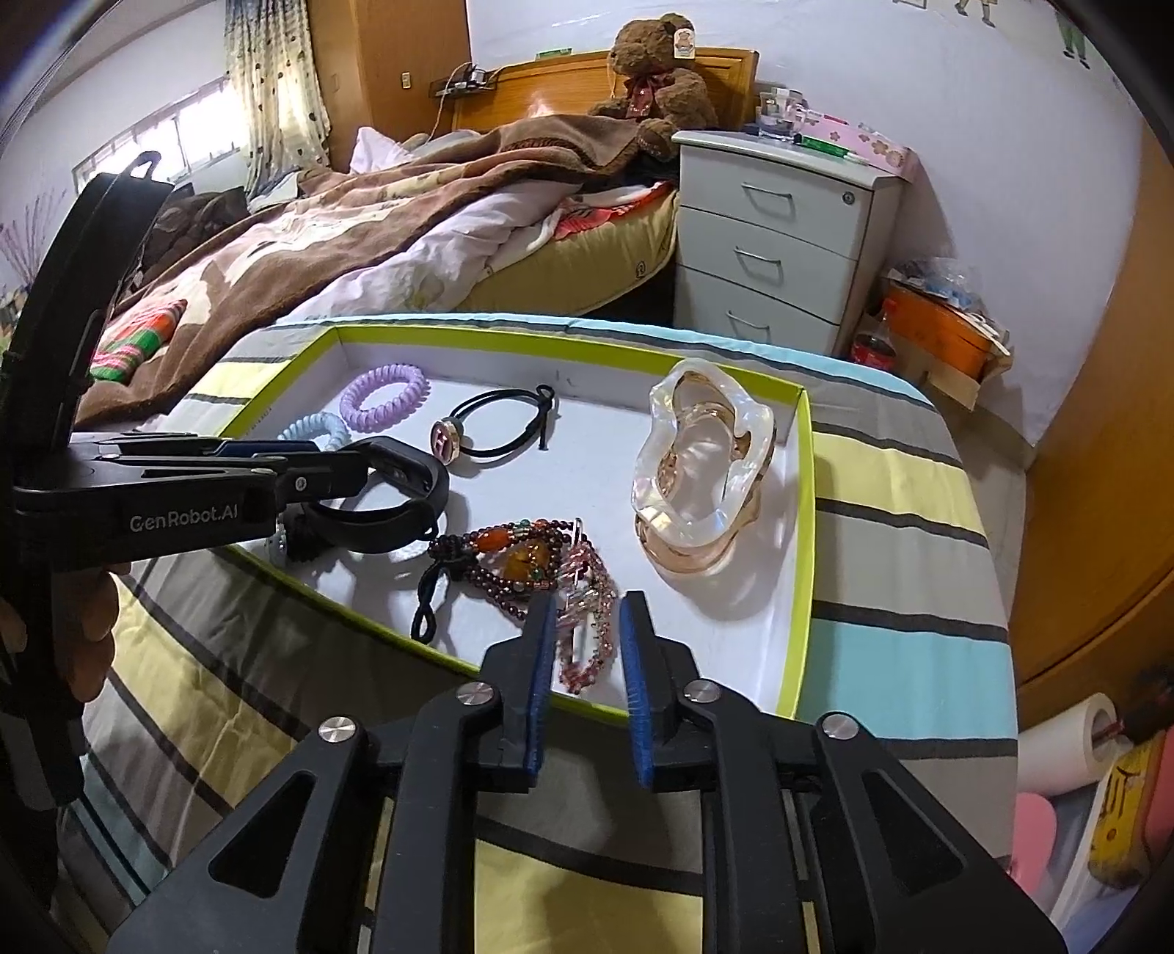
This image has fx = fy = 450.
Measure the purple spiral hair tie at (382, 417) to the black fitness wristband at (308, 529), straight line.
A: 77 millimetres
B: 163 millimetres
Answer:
A
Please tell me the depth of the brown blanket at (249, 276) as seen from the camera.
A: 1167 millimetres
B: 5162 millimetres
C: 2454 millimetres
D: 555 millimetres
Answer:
D
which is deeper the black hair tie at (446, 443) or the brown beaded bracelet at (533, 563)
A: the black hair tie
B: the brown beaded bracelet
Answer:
A
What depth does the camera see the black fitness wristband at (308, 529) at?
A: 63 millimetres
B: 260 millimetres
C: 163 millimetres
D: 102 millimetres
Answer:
C
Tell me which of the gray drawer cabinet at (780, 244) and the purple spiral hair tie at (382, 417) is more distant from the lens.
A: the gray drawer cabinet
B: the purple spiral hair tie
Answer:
A
